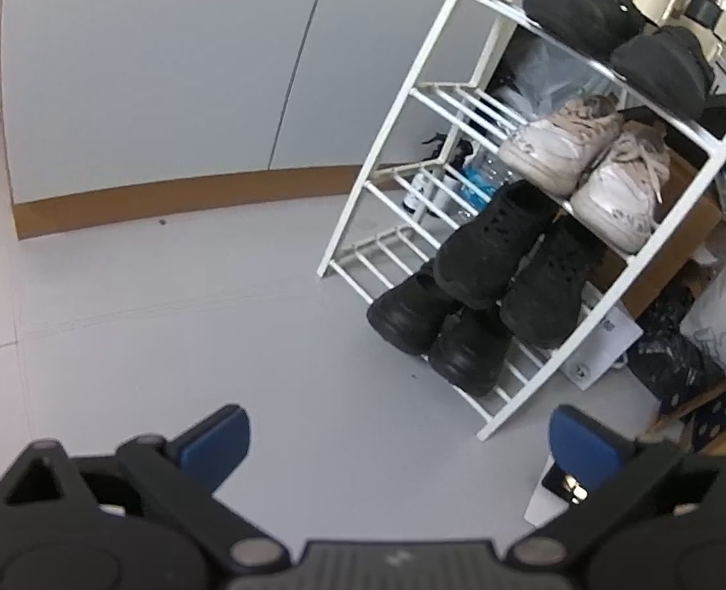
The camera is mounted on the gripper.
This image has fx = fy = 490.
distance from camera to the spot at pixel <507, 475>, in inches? The spot at pixel <507, 475> sits about 28.1 in away.
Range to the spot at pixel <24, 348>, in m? Close to 0.589 m.
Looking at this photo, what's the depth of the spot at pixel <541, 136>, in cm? Close to 52.3 cm.
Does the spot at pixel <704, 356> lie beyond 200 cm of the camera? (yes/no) No
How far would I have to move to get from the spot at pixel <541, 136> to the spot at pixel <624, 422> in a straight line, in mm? ~670 mm
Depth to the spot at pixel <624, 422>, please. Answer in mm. 877 mm.
